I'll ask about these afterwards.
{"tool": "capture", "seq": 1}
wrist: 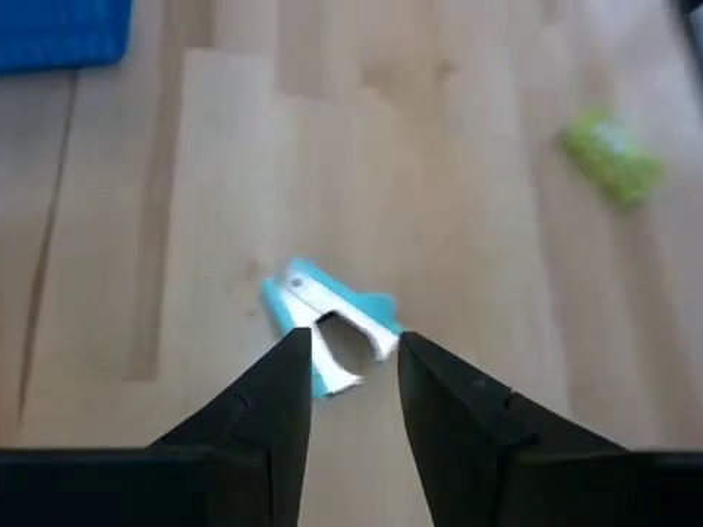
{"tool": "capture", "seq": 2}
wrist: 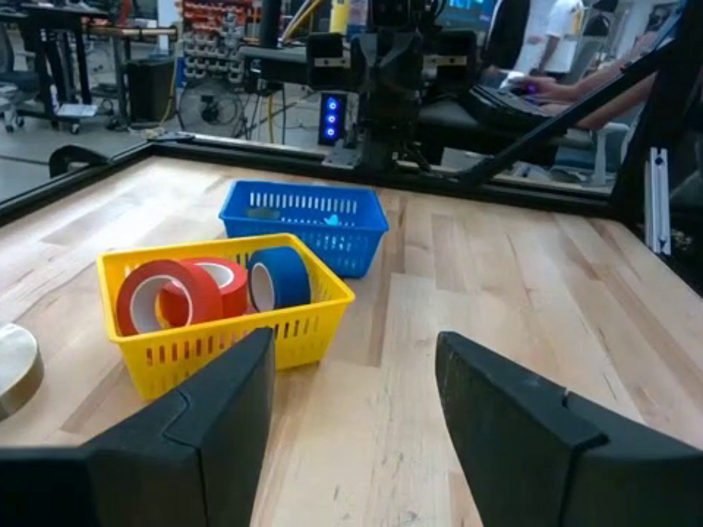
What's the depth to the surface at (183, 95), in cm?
Roughly 313.4 centimeters.
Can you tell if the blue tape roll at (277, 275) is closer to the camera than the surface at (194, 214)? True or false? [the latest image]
True.
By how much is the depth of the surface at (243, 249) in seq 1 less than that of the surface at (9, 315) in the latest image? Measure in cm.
13.0 centimeters.
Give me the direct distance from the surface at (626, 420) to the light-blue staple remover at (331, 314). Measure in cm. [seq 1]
Roughly 15.0 centimeters.
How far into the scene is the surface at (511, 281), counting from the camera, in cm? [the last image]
Roughly 49.0 centimeters.
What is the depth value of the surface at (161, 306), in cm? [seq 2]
Roughly 29.3 centimeters.
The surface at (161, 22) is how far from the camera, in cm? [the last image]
Roughly 302.8 centimeters.
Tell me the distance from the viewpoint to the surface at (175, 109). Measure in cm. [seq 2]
Roughly 319.9 centimeters.
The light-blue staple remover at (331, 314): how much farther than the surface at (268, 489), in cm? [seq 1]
Roughly 12.7 centimeters.
